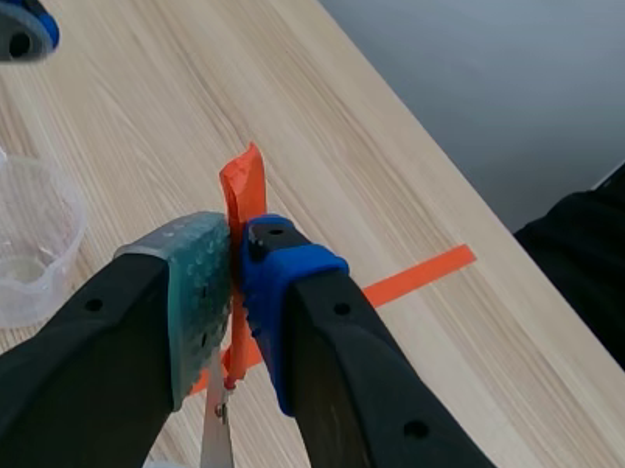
Q1. Straight-line distance, the orange tag near column 241, row 190 to the spot at pixel column 529, row 154, in cm? Round it.
A1. Approx. 109 centimetres.

Q2. Straight-line distance, the spot at pixel column 462, row 363 to the spot at pixel column 159, row 192, in cm? Round it.
A2. Approx. 29 centimetres.

Q3. Straight-line distance, the spot at pixel column 196, row 440 to the spot at pixel column 546, row 153, in cm? Round it.
A3. Approx. 91 centimetres.

Q4. Straight-line distance, the spot at pixel column 176, row 232 to the spot at pixel column 560, row 366, in cm? Round it.
A4. Approx. 52 centimetres.

Q5. Is the spot at pixel column 560, row 366 at less than 90 centimetres from the camera? (Y/N)
A5. Y.

Q6. which is deeper the orange tag near column 241, row 190 or the spot at pixel column 159, row 192
A6. The spot at pixel column 159, row 192.

Q7. Tell me how far into the scene the spot at pixel column 196, row 440 sits, measured from the camera. Give it in cm. Round it.
A7. Approx. 41 centimetres.

Q8. Depth of the spot at pixel column 546, row 153 from the viewer, in cm? Round it.
A8. Approx. 111 centimetres.

